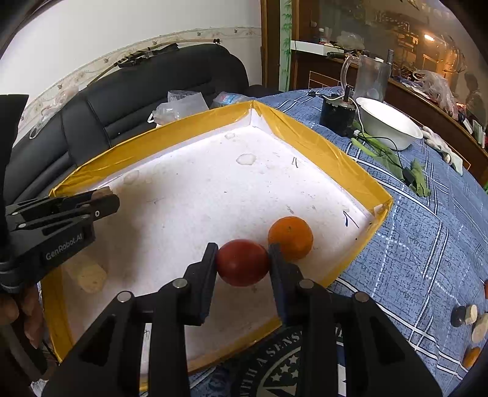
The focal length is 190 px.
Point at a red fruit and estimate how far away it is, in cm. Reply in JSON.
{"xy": [243, 261], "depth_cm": 9.8}
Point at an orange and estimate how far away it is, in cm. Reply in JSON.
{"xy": [292, 232], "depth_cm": 13.1}
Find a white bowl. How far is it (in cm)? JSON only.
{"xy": [377, 126], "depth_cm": 23.6}
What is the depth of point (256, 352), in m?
0.099
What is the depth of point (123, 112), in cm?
66.7
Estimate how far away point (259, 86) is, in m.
1.051
